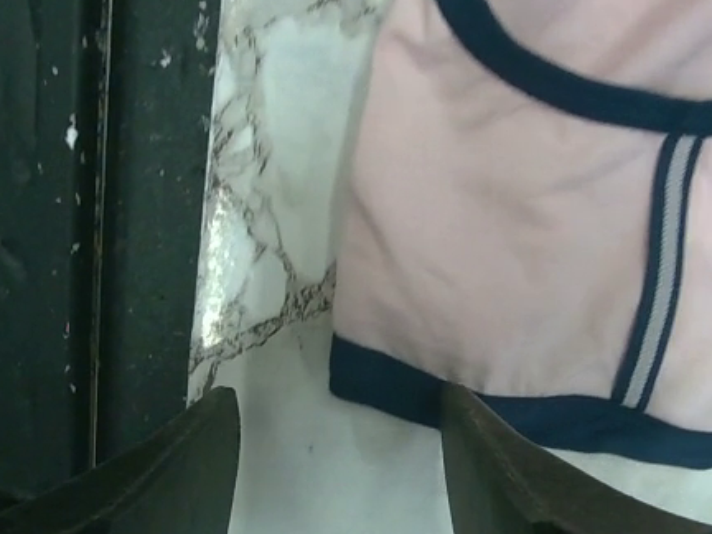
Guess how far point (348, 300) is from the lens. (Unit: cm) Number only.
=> 15.9
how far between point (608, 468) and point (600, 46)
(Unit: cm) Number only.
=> 10.5
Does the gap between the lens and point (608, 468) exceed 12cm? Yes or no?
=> Yes.
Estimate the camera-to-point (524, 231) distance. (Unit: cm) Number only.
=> 15.5
